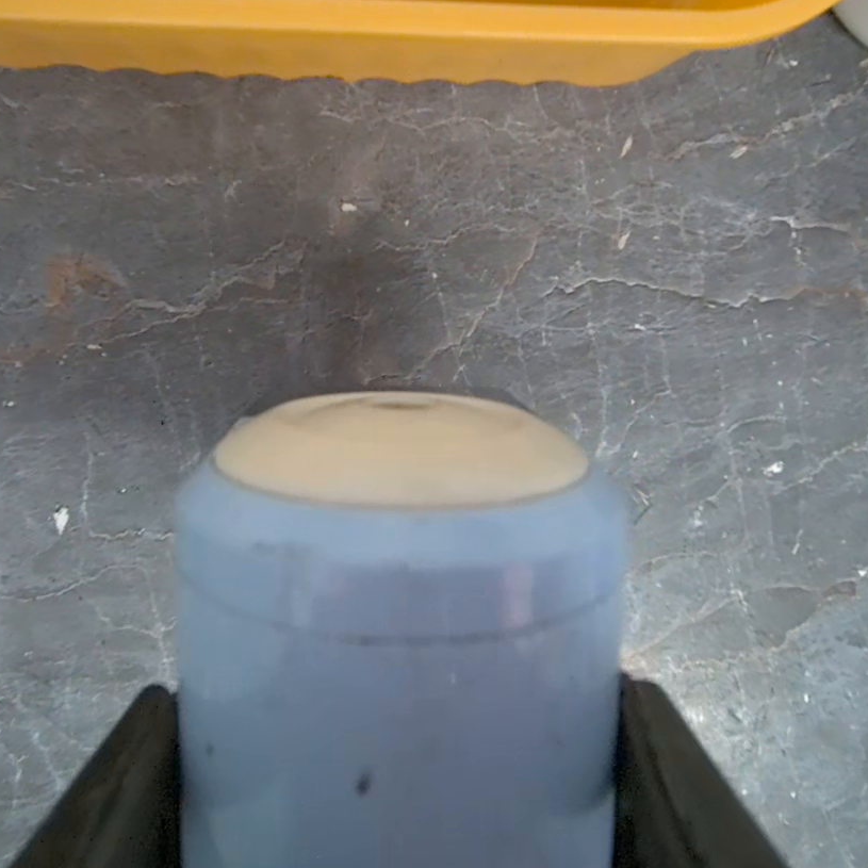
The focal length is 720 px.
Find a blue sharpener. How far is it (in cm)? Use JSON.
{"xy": [395, 594], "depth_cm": 6.9}
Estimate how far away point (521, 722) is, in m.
0.07
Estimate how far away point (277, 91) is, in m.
0.19
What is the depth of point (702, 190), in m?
0.20
